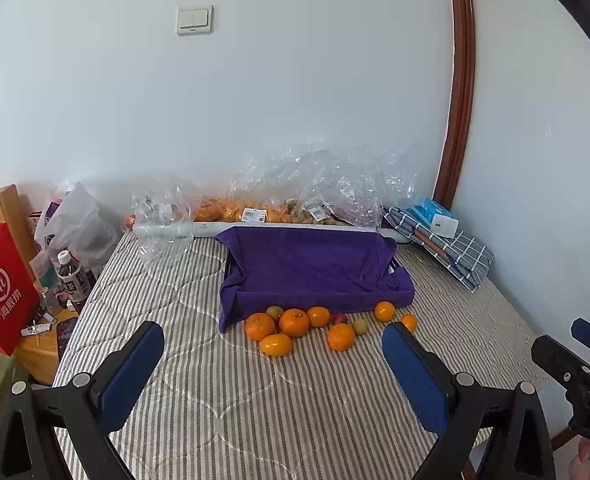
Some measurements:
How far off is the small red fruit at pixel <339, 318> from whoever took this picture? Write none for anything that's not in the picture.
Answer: 37.9 cm or so.
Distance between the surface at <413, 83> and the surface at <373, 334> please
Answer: Around 69.8 cm, point to point.
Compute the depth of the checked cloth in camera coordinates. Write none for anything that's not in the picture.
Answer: Roughly 52.4 cm.
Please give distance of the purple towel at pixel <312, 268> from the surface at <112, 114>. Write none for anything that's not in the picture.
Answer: About 62.9 cm.
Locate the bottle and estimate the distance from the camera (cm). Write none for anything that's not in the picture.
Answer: <72, 279>, 39.0 cm
